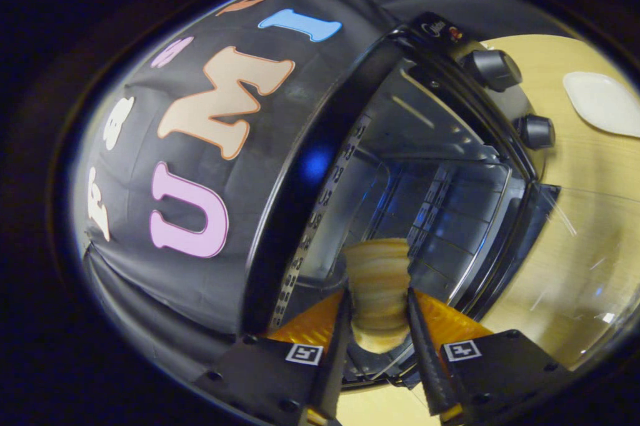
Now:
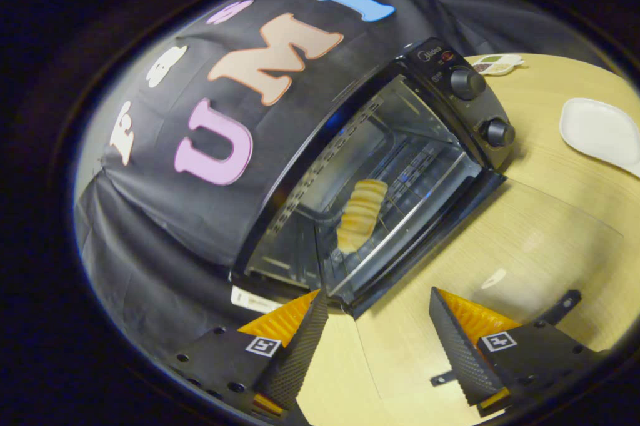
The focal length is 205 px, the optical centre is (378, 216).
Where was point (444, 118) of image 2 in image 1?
[477, 124]
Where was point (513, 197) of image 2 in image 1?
[568, 208]
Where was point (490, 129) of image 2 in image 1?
[530, 129]
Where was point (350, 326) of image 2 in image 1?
[410, 397]
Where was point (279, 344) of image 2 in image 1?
on the gripper
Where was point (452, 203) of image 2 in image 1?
[508, 241]
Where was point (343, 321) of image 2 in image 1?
[399, 393]
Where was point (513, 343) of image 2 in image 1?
on the gripper
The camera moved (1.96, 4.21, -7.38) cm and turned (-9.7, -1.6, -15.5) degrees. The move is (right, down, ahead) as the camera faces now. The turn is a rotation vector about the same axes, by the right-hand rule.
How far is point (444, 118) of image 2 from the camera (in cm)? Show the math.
In image 1: (477, 124)
Lens distortion: too large to triangulate
Depth by eye: about 15.9 cm
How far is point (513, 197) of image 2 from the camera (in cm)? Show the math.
In image 1: (568, 208)
Lens distortion: too large to triangulate
Depth by eye: about 19.6 cm
